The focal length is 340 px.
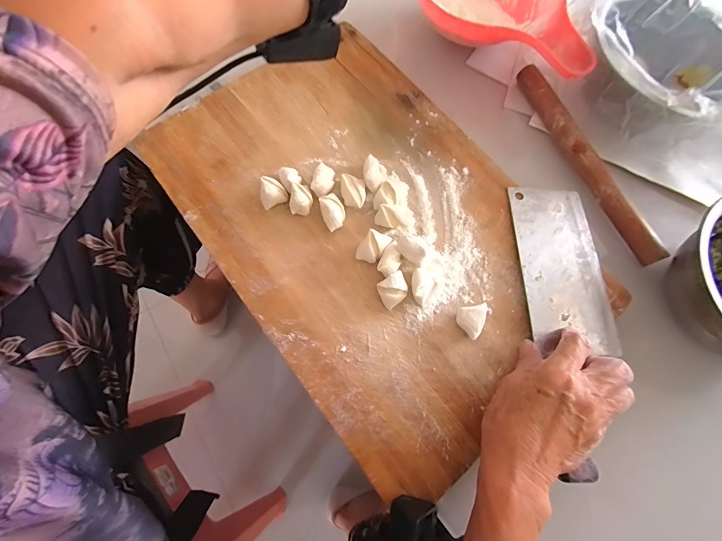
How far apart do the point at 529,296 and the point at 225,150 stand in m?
0.352

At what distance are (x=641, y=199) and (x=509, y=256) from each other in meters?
0.298

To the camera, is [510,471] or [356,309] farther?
[356,309]

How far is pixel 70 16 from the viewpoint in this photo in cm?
14.1

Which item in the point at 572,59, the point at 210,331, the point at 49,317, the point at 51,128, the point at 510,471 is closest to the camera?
the point at 51,128

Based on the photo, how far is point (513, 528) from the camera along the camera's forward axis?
0.759 feet

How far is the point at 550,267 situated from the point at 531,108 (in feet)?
0.747

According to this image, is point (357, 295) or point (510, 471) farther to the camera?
point (357, 295)

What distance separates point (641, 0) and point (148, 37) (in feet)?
1.533

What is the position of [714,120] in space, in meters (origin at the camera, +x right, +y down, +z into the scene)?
(0.353, -0.150, 0.341)

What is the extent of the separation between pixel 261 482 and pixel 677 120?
84.5cm

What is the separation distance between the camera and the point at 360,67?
41.6 cm

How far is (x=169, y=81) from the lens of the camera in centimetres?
20.8

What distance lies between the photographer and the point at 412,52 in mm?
495

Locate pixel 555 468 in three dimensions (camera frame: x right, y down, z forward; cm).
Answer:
(14.2, 14.5, 25.0)

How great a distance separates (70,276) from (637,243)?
592mm

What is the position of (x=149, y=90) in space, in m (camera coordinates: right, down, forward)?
(-0.120, -0.103, 0.195)

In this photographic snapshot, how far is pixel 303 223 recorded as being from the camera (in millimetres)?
355

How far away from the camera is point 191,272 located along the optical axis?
1.898 ft

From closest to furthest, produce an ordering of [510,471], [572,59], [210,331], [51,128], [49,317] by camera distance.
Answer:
1. [51,128]
2. [510,471]
3. [49,317]
4. [572,59]
5. [210,331]

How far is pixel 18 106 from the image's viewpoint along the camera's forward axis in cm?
12.8

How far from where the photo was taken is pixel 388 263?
1.073 feet

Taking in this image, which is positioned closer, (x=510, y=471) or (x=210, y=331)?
(x=510, y=471)
